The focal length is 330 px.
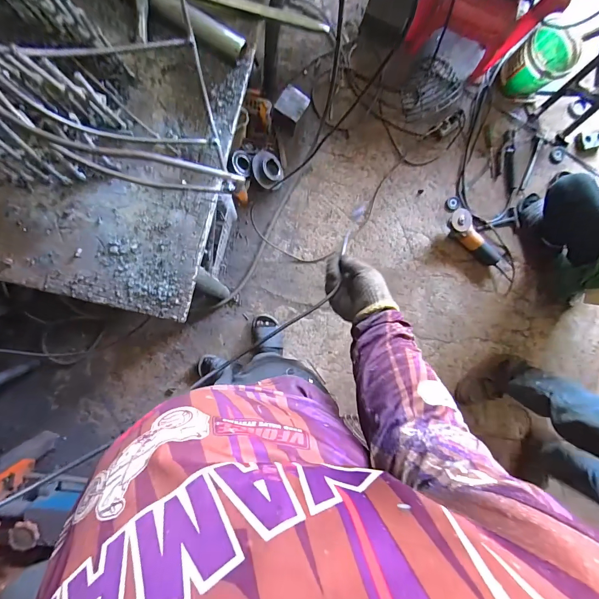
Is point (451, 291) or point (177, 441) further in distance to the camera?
point (451, 291)

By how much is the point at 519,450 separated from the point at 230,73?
1.684 metres

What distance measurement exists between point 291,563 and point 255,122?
127.2 cm

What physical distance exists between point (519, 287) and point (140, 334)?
1513mm

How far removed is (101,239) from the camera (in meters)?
0.366

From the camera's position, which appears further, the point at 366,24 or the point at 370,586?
the point at 366,24

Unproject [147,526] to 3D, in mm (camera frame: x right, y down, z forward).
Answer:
(-103, 154, 217)

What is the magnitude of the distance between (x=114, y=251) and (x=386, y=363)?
1.141 feet

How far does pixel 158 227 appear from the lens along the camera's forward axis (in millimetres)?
375

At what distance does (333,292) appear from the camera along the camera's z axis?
57.3cm

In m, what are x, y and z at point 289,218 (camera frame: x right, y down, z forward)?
(-0.038, -0.312, 1.288)

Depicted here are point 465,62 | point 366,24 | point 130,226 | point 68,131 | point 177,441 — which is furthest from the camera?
point 465,62

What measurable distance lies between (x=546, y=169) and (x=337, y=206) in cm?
86.8

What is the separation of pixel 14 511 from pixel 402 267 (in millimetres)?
1431

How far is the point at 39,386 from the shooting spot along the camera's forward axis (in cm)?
112.8

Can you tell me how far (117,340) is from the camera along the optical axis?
119.8cm

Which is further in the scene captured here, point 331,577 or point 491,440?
point 491,440

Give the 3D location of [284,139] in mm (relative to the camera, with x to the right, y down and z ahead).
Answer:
(-57, -612, 1289)

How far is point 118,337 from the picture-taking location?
3.934 feet

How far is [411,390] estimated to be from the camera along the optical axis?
37.3cm

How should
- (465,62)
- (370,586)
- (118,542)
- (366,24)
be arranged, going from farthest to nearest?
(465,62) > (366,24) > (118,542) > (370,586)

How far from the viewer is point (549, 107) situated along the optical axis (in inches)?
53.15

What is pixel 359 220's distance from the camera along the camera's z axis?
133.1 centimetres
